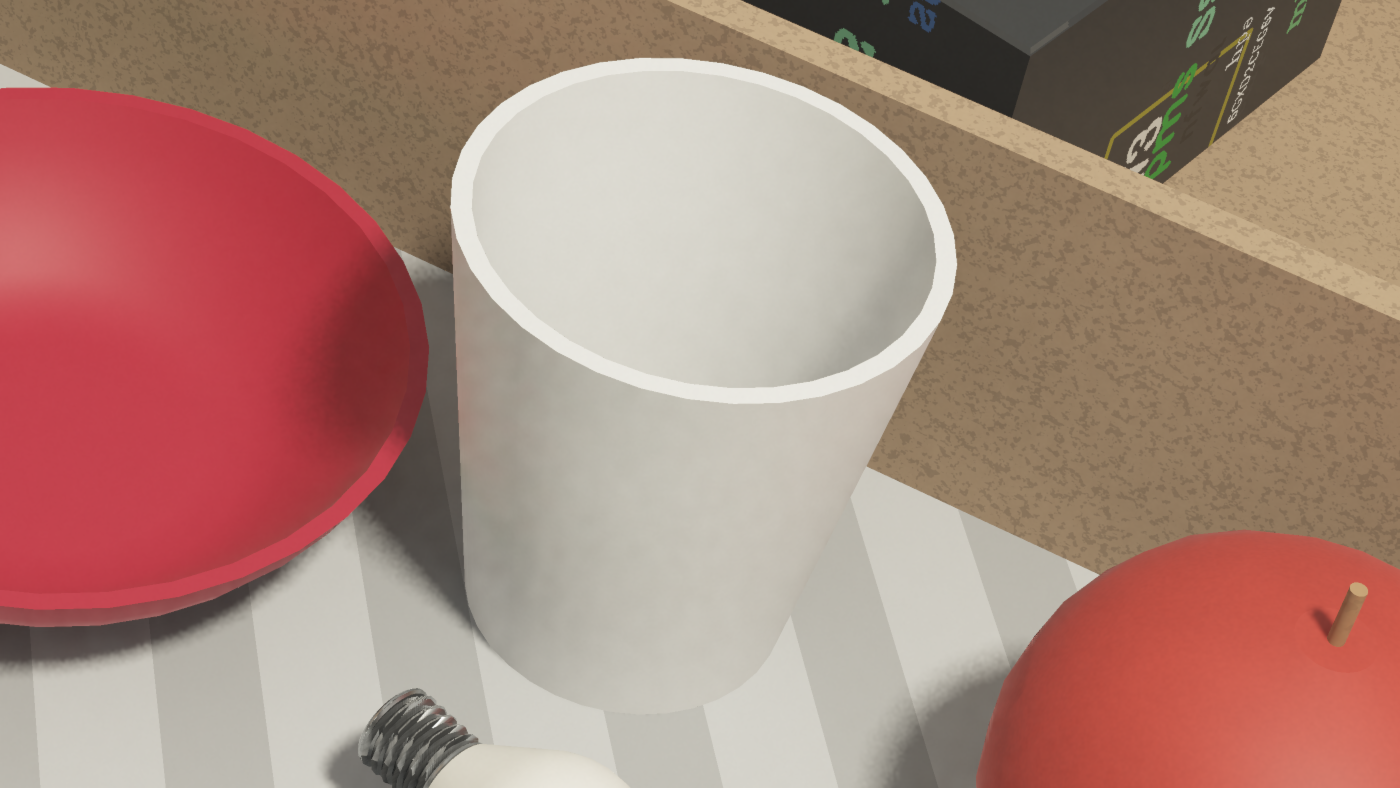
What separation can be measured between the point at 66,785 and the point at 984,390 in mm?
159

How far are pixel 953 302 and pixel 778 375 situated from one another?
0.031 metres

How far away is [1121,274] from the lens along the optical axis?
505 mm

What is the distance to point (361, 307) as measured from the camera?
529 millimetres

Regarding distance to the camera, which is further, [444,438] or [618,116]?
[444,438]

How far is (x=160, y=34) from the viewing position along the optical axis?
1.864 feet

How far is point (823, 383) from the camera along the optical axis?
0.450 metres

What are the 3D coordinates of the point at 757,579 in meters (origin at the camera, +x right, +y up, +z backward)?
(0.009, -0.027, -0.484)

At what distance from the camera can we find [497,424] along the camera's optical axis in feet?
1.542

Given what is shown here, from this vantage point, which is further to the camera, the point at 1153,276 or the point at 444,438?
the point at 444,438

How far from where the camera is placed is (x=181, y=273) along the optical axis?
1.790 ft

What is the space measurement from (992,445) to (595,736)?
0.281ft

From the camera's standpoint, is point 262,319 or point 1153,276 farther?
point 262,319

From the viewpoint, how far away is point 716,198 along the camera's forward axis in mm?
507

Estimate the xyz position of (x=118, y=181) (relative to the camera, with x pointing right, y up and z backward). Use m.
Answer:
(-0.097, 0.035, -0.547)

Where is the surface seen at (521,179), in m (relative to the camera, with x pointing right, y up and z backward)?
(-0.027, 0.032, -0.489)

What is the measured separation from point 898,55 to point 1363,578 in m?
0.134

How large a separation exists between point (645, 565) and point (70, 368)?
0.116m

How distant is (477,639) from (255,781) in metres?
0.045

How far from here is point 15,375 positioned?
1.743ft

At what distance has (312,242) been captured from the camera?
53.8 centimetres
